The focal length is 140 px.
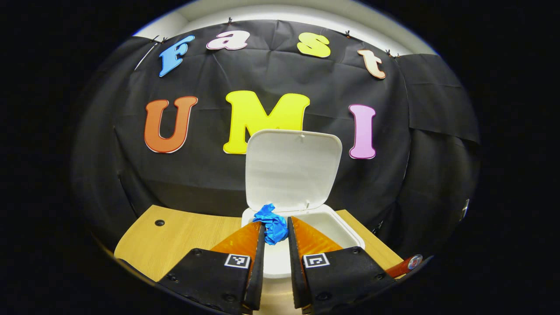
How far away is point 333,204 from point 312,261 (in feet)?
2.06

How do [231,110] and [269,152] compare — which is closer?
[269,152]

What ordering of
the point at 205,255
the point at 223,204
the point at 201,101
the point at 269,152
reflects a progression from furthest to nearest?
1. the point at 223,204
2. the point at 201,101
3. the point at 269,152
4. the point at 205,255

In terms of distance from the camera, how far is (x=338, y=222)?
0.775 ft

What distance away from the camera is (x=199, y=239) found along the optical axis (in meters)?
0.42

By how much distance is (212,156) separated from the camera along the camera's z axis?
53.6 centimetres

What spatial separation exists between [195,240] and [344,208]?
2.379ft

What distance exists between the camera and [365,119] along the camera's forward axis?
0.53 metres

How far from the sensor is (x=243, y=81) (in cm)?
48.9

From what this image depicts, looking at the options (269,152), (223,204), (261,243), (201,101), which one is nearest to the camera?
(261,243)

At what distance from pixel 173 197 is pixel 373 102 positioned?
1129 millimetres

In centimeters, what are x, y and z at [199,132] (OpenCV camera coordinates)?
(-32.4, -12.9, 50.0)

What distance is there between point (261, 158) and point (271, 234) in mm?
140

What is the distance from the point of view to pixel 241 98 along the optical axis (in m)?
0.50

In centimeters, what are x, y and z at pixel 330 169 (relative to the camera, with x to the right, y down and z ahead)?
(9.8, 1.9, 25.1)

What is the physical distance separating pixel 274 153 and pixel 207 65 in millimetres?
603

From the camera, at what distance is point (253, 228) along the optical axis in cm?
11.7

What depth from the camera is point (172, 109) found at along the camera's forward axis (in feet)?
1.44

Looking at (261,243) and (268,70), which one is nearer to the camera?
(261,243)

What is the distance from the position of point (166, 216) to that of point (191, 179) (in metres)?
0.29

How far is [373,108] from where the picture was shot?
0.53m

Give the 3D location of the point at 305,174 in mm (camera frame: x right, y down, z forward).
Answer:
(49, 29, 249)

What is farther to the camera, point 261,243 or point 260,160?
point 260,160
